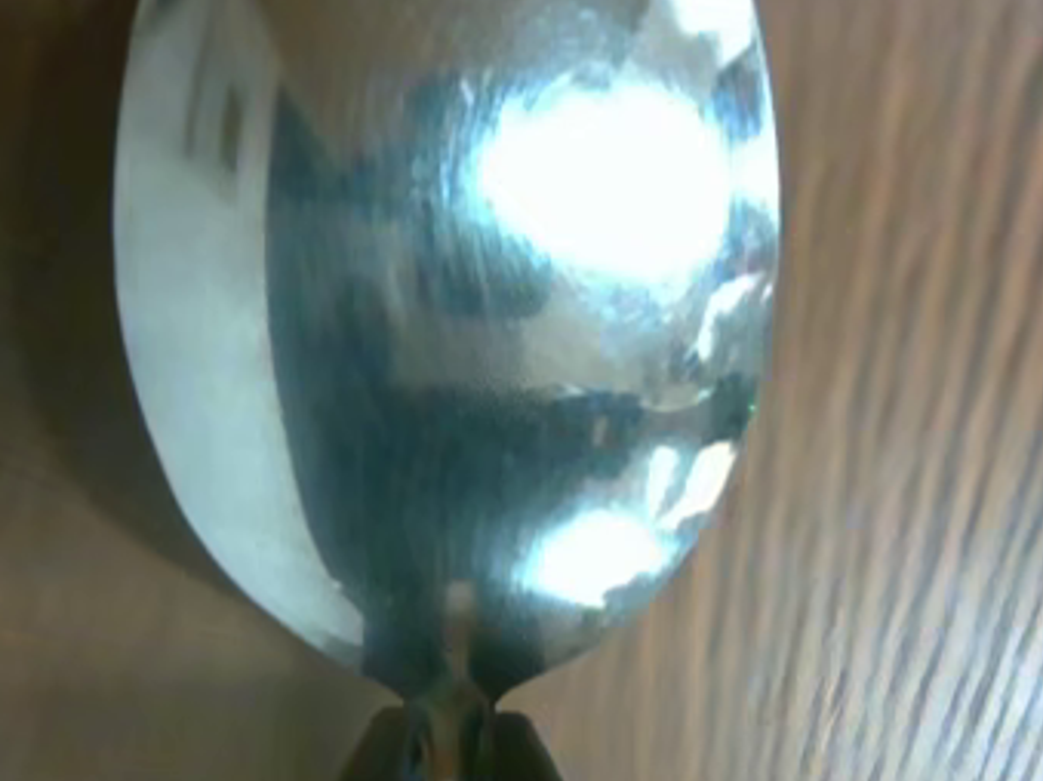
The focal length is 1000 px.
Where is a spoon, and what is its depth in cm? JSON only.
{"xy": [447, 149], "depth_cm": 6.9}
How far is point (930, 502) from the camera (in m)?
0.09
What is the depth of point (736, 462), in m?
0.09
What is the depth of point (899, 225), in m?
0.08
